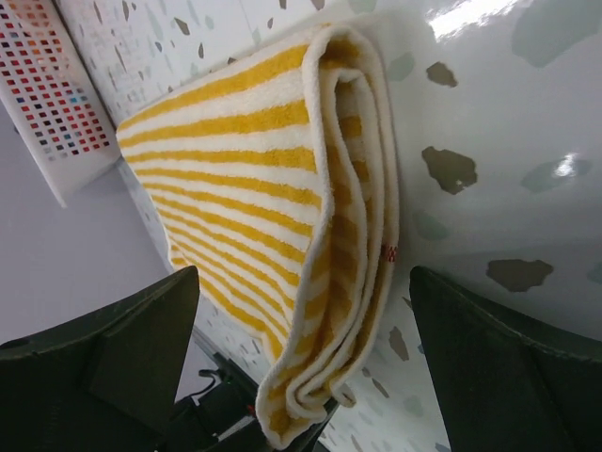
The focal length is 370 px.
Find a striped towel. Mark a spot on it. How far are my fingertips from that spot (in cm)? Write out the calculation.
Where the fingertips would meet: pixel (305, 276), depth: about 14.9 cm
Striped towel: pixel (264, 164), depth: about 16.2 cm
Forward = object depth - fingertip depth = 16.2 - 14.9 = 1.3 cm
Right of the fingertips: about -1.8 cm
Down from the fingertips: about -4.7 cm
Total distance = sqrt(forward^2 + right^2 + down^2) = sqrt(1.3^2 + (-1.8)^2 + (-4.7)^2) = 5.2 cm
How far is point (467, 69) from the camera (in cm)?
9.9
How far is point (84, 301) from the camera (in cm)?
70.3
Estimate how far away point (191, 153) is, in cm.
22.8
